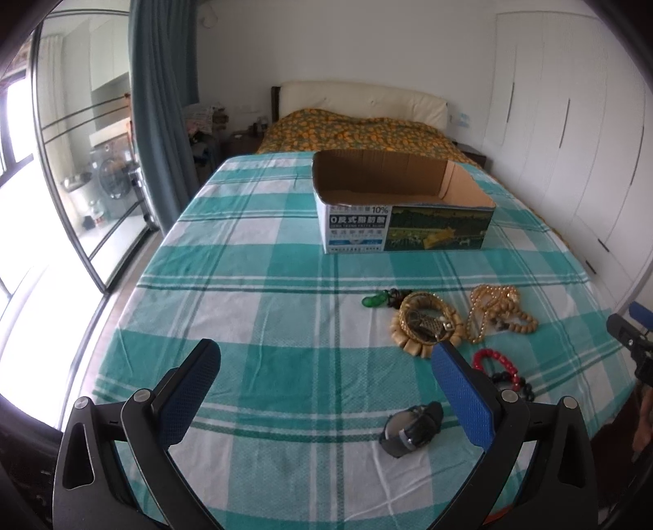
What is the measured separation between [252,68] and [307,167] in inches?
83.09

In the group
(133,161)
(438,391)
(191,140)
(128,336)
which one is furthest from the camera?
(191,140)

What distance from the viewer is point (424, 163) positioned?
18.18 inches

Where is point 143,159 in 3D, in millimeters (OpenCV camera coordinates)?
(-1191, -731, 1233)

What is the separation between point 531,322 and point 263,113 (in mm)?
2617

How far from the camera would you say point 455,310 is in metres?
0.270

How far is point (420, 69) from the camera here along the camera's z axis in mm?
1780

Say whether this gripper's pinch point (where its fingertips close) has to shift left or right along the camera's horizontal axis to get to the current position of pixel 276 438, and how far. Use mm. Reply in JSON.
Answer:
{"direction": "left", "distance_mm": 40}

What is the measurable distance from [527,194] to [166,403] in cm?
272.1

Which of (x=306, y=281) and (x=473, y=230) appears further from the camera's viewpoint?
(x=473, y=230)

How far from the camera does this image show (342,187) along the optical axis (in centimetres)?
49.6

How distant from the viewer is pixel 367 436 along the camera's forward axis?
0.181m

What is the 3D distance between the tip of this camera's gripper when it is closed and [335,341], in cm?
13.3

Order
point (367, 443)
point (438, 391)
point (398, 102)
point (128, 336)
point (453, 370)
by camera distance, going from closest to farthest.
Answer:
point (453, 370) < point (367, 443) < point (438, 391) < point (128, 336) < point (398, 102)

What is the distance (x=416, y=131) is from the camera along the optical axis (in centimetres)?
194.7

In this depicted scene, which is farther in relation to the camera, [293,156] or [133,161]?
[133,161]

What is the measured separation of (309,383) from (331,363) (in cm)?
3.1

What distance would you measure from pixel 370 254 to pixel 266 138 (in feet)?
6.430

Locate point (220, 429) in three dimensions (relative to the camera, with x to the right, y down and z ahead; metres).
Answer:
(-0.092, 0.142, 0.178)

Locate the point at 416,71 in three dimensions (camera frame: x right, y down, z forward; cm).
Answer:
(91.7, -197.6, 180.8)

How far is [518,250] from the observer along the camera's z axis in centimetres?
38.2

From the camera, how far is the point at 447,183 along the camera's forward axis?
1.551 ft

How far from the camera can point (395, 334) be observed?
0.251 metres

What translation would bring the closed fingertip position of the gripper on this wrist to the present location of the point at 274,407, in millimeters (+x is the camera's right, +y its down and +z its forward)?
(-44, 89, 69)

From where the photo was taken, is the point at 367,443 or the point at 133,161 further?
the point at 133,161

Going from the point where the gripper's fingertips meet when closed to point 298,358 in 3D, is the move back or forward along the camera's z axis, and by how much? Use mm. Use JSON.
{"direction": "forward", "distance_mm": 109}

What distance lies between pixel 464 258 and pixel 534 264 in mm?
173
